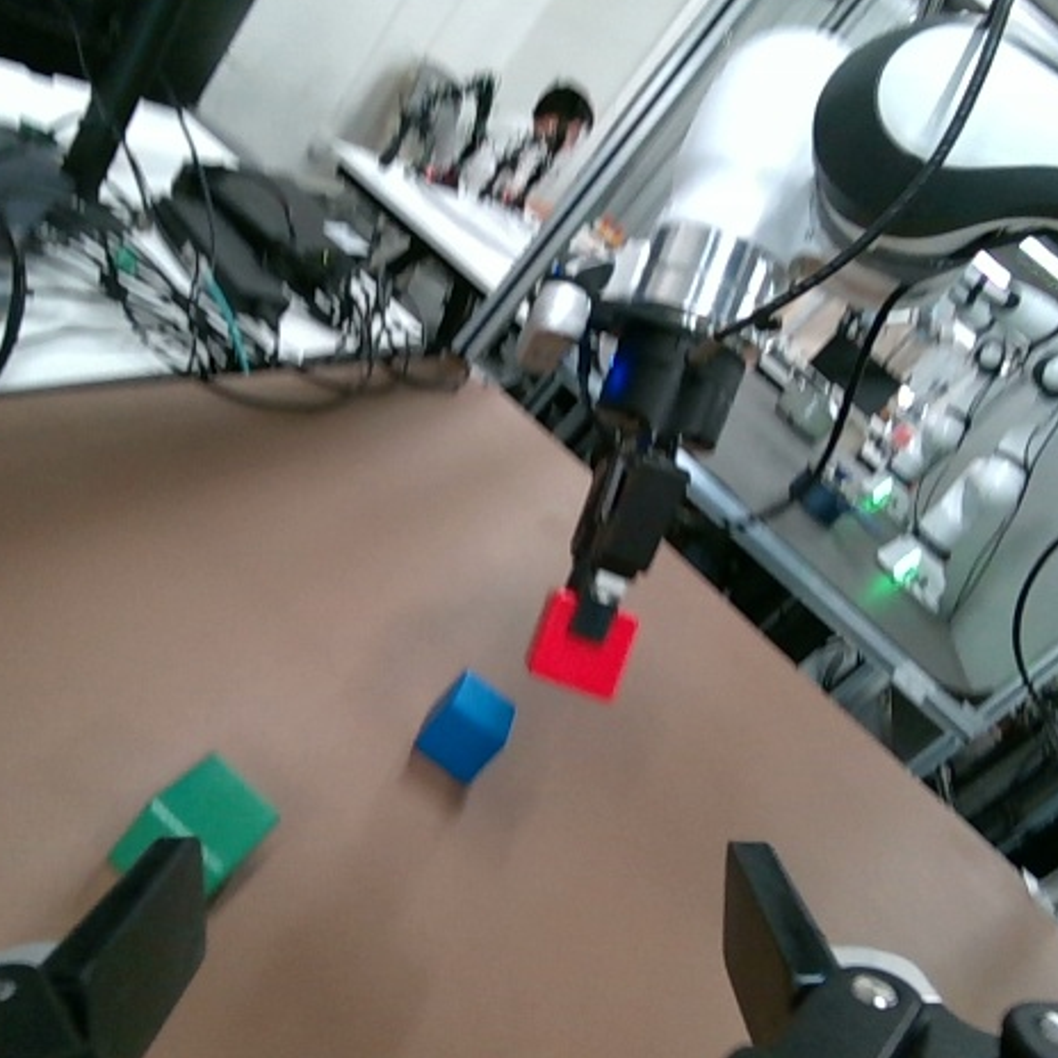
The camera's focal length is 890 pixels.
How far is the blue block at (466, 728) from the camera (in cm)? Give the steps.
Physical size ≈ 6.7 cm
Opposite edges: (438, 765), (497, 690)
Apparent size = √((497 − 438)² + (765 − 690)²) = 95 px
Distance from the camera = focal length × physical size ÷ apparent size = 890 × 6.7 ÷ 95 = 62.8 cm
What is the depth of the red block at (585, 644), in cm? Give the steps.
Physical size ≈ 5.7 cm
Opposite edges: (539, 627), (625, 659)
Apparent size = √((625 − 539)² + (659 − 627)²) = 92 px
Distance from the camera = focal length × physical size ÷ apparent size = 890 × 5.7 ÷ 92 = 55.1 cm
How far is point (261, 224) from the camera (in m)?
1.065
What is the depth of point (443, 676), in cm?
72.1
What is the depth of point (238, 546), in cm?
67.5
